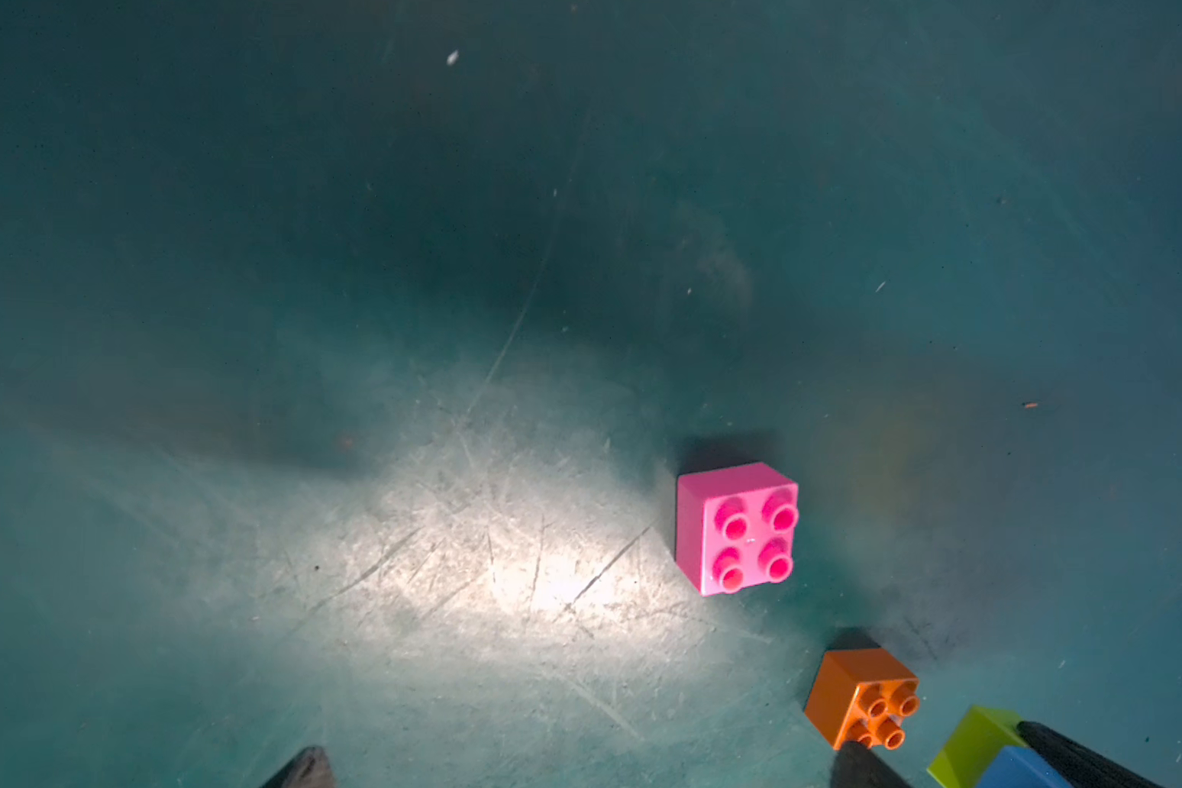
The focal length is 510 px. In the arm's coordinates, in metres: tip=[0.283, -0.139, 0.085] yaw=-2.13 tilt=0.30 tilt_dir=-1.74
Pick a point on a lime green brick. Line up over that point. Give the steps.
Lime green brick: pixel (984, 733)
Where the gripper would land: (521, 538)
Offset right in the image ≈ 0.157 m
Offset up in the image ≈ -0.076 m
Image right, in the arm's axes = (cos(yaw), sin(yaw)) = (cos(-2.13), sin(-2.13)) = (-0.531, -0.848)
Image up, in the arm's axes = (-sin(yaw), cos(yaw)) = (0.848, -0.531)
Move = offset right × image right + offset up × image up = 0.157 × (-0.531, -0.848) + (-0.076) × (0.848, -0.531) = (-0.148, -0.093) m
New position = tip + move = (0.283, -0.139) + (-0.148, -0.093) = (0.135, -0.232) m
Length of the move = √((-0.148)² + (-0.093)²) = 0.175 m
Lined up already (within 0.02 m)? 0.175 ≥ 0.02, so no
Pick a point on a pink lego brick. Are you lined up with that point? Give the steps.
Pink lego brick: pixel (735, 504)
Where the gripper would land: (521, 538)
Offset right in the image ≈ 0.061 m
Offset up in the image ≈ 0.011 m
Image right, in the arm's axes = (cos(yaw), sin(yaw)) = (cos(-2.13), sin(-2.13)) = (-0.531, -0.848)
Image up, in the arm's axes = (-sin(yaw), cos(yaw)) = (0.848, -0.531)
Move = offset right × image right + offset up × image up = 0.061 × (-0.531, -0.848) + 0.011 × (0.848, -0.531) = (-0.023, -0.058) m
New position = tip + move = (0.283, -0.139) + (-0.023, -0.058) = (0.260, -0.197) m
Length of the move = √((-0.023)² + (-0.058)²) = 0.062 m
Lined up (within 0.02 m)? 0.062 ≥ 0.02, so no
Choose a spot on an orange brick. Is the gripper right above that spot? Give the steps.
Orange brick: pixel (862, 698)
Where the gripper would land: (521, 538)
Offset right in the image ≈ 0.127 m
Offset up in the image ≈ -0.076 m
Image right, in the arm's axes = (cos(yaw), sin(yaw)) = (cos(-2.13), sin(-2.13)) = (-0.531, -0.848)
Image up, in the arm's axes = (-sin(yaw), cos(yaw)) = (0.848, -0.531)
Move = offset right × image right + offset up × image up = 0.127 × (-0.531, -0.848) + (-0.076) × (0.848, -0.531) = (-0.132, -0.067) m
New position = tip + move = (0.283, -0.139) + (-0.132, -0.067) = (0.151, -0.206) m
Length of the move = √((-0.132)² + (-0.067)²) = 0.148 m
Lined up (within 0.02 m)? 0.148 ≥ 0.02, so no
